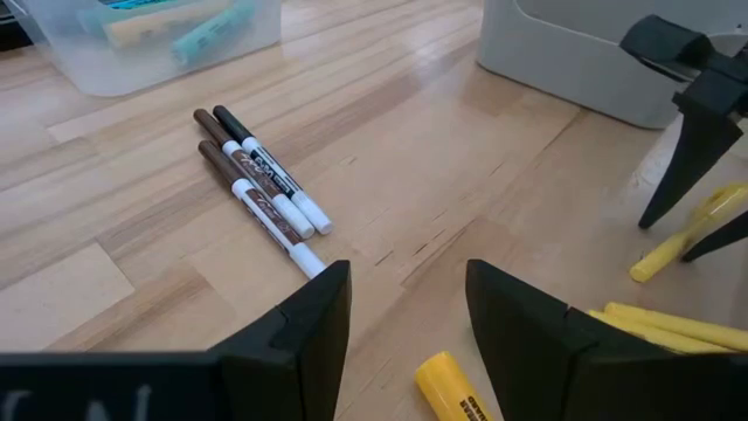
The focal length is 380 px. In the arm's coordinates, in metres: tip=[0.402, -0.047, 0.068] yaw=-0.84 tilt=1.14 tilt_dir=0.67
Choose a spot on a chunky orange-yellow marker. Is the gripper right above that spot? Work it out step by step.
Chunky orange-yellow marker: pixel (463, 402)
Spot straight below the gripper: (376, 382)
Gap right in the picture ≈ 0.031 m
Gap up in the picture ≈ -0.013 m
Picture right, in the arm's axes = (cos(yaw), sin(yaw)) = (cos(-0.84), sin(-0.84)) = (0.667, -0.745)
Picture up, in the arm's axes = (-sin(yaw), cos(yaw)) = (0.745, 0.667)
Move = gap right * picture right + gap up * picture up = 0.031 * (0.667, -0.745) + (-0.013) * (0.745, 0.667) = (0.011, -0.032) m
New position = tip + move = (0.402, -0.047) + (0.011, -0.032) = (0.413, -0.079) m
Distance to move = sqrt(0.011^2 + (-0.032)^2) = 0.034 m
Lined up (within 0.02 m)? 0.034 >= 0.02, so no
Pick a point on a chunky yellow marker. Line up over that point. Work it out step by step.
Chunky yellow marker: pixel (715, 333)
Spot straight below the gripper: (376, 382)
Gap right in the picture ≈ 0.161 m
Gap up in the picture ≈ 0.024 m
Picture right, in the arm's axes = (cos(yaw), sin(yaw)) = (cos(-0.84), sin(-0.84)) = (0.667, -0.745)
Picture up, in the arm's axes = (-sin(yaw), cos(yaw)) = (0.745, 0.667)
Move = gap right * picture right + gap up * picture up = 0.161 * (0.667, -0.745) + 0.024 * (0.745, 0.667) = (0.125, -0.104) m
New position = tip + move = (0.402, -0.047) + (0.125, -0.104) = (0.527, -0.151) m
Distance to move = sqrt(0.125^2 + (-0.104)^2) = 0.163 m
Lined up before the move (within 0.02 m)? 0.163 >= 0.02, so no
